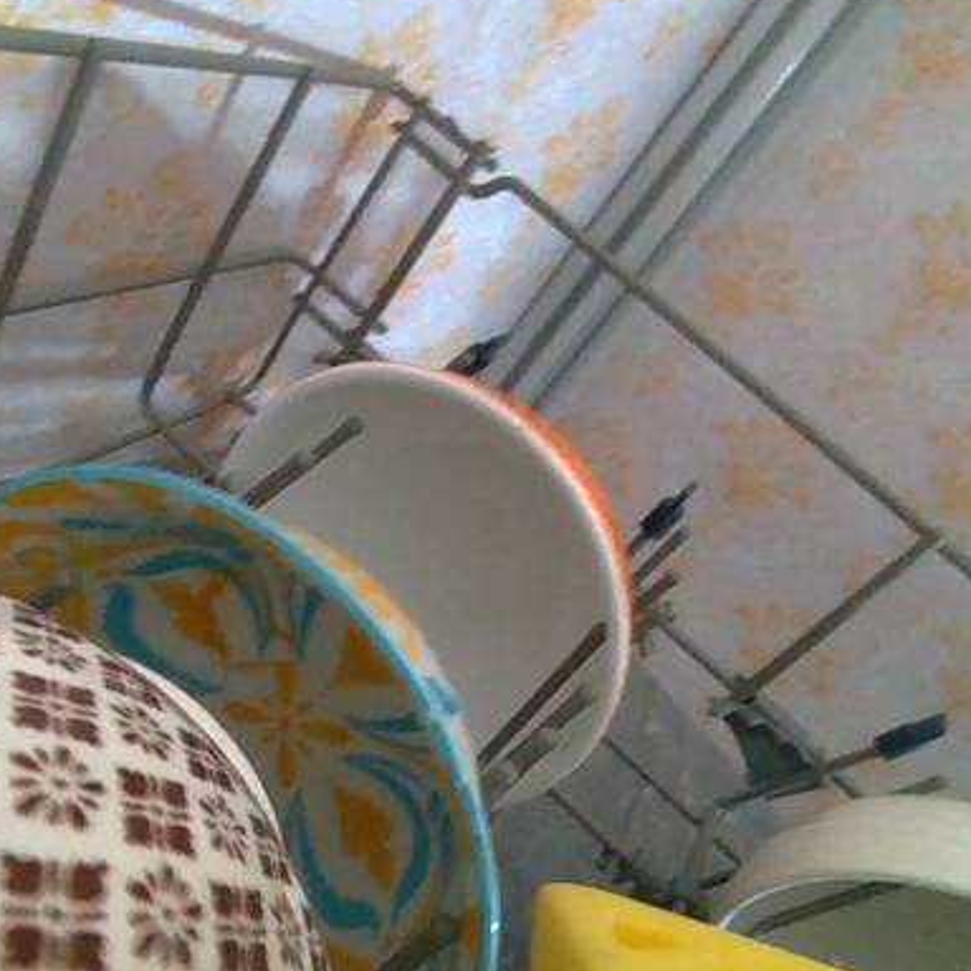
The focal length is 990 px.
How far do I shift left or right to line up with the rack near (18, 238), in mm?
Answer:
96 mm left
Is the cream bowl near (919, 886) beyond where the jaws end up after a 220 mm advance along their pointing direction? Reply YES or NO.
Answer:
NO
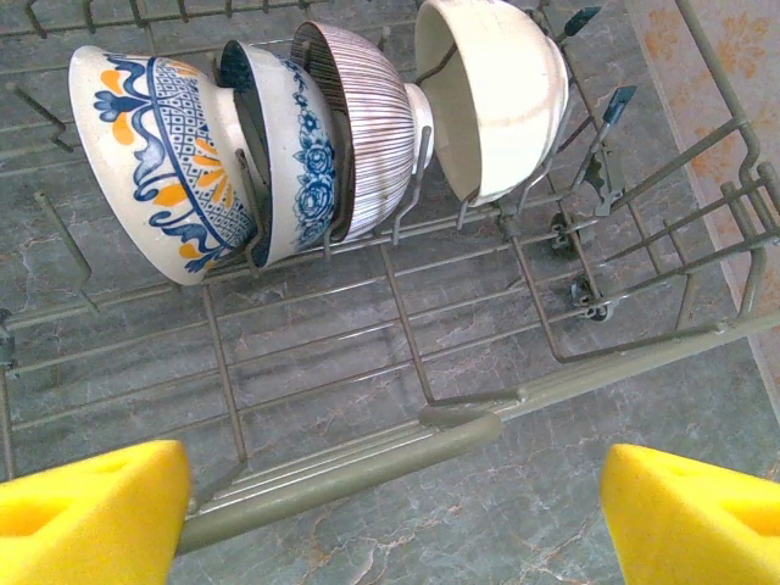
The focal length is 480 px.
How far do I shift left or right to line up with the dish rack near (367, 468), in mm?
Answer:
6 mm left
